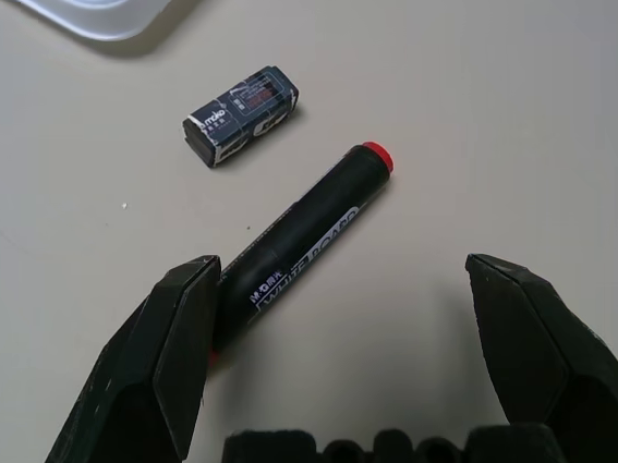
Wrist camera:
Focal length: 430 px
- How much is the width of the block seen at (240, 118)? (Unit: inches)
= 0.7
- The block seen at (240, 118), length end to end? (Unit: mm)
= 45
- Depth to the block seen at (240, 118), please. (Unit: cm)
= 15.4
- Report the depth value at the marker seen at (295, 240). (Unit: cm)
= 14.3
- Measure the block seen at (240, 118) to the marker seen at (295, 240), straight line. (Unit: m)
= 0.049
